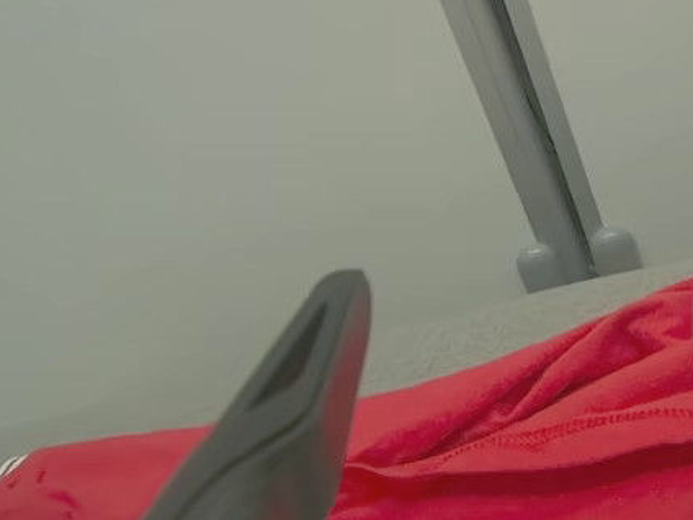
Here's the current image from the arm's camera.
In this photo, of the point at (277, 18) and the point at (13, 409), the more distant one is the point at (13, 409).
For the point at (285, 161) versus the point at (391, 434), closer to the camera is the point at (391, 434).
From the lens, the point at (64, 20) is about 76.2 centimeters away.
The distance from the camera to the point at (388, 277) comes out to 78.3 centimeters.
